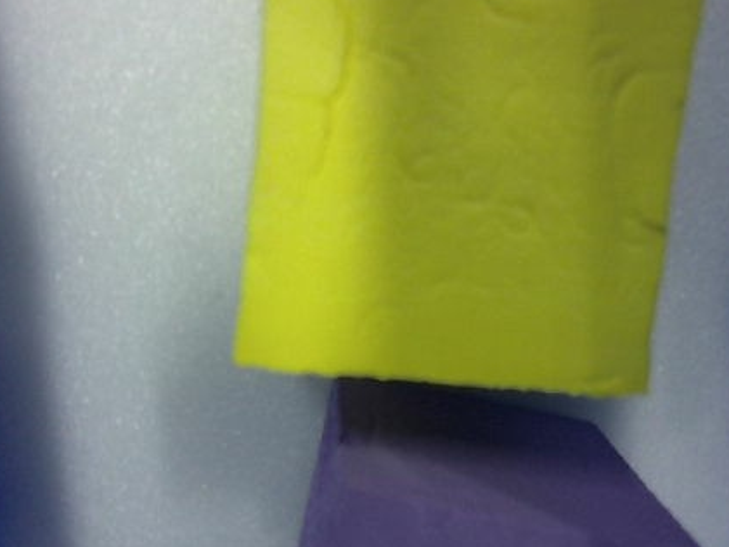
Q: So how far away from us is the surface at (529, 378) in this picture?
(A) 111 mm
(B) 71 mm
A: (A)
Q: camera to the surface at (383, 146) distance pls
(A) 106 mm
(B) 278 mm
(C) 171 mm
(D) 450 mm
A: (A)
Q: For this photo, is the surface at (251, 435) or the surface at (432, 371) closer to the camera?
(A) the surface at (432, 371)
(B) the surface at (251, 435)
A: (A)
Q: I need to know: is the surface at (444, 405) over 120 mm from the camera?
(A) No
(B) Yes
A: (B)
Q: Determine whether the surface at (679, 362) or the surface at (672, 134) is closer to the camera.
(A) the surface at (672, 134)
(B) the surface at (679, 362)
A: (A)
